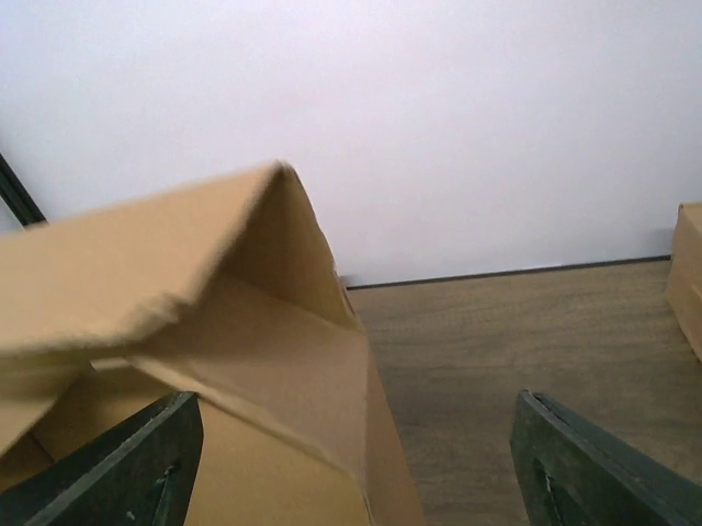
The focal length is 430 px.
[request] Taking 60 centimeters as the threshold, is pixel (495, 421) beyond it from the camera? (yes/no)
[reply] no
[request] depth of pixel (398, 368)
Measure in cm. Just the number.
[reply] 49.0
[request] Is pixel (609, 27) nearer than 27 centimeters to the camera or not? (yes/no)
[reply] no
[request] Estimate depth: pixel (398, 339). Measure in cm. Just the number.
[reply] 53.6
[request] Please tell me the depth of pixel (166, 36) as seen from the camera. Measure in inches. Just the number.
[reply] 22.2
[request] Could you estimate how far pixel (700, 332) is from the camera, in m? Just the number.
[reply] 0.382
